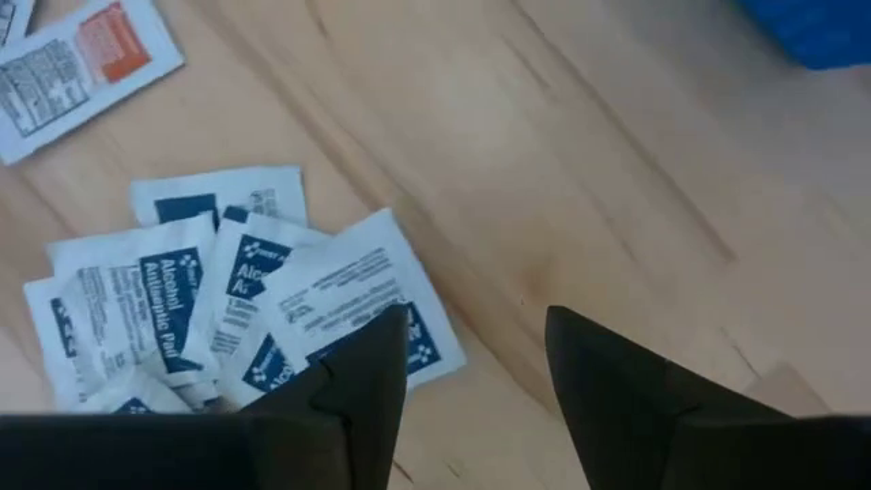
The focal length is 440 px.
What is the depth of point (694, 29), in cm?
12.4
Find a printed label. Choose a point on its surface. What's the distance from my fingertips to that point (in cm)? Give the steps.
Where the fingertips would meet: at (478, 323), depth: about 10.9 cm
Printed label: at (170, 270), depth: about 13.2 cm
Ahead = object depth - fingertip depth = 13.2 - 10.9 = 2.3 cm
Right of the fingertips: about -9.0 cm
Down from the fingertips: about -1.2 cm
Straight-line distance = sqrt(ahead^2 + right^2 + down^2) = sqrt(2.3^2 + (-9.0)^2 + (-1.2)^2) = 9.4 cm
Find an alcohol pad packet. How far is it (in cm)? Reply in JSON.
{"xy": [134, 395], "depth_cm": 13.0}
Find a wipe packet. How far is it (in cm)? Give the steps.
Pixel: (343, 278)
Edge pixels: (289, 351), (431, 284)
Span in the image = sqrt((431 - 289)^2 + (351 - 284)^2) = 157 px
Physical span: about 4.7 cm
Depth = focal length * physical span / span in the image = 440 * 4.7 / 157 = 13.2 cm
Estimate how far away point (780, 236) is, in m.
0.124
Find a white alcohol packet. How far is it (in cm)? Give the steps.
Pixel: (104, 52)
Edge pixels: (47, 28), (96, 113)
Span in the image = sqrt((96 - 47)^2 + (113 - 28)^2) = 98 px
Physical span: about 3.0 cm
Depth = focal length * physical span / span in the image = 440 * 3.0 / 98 = 13.5 cm
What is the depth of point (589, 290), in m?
0.128
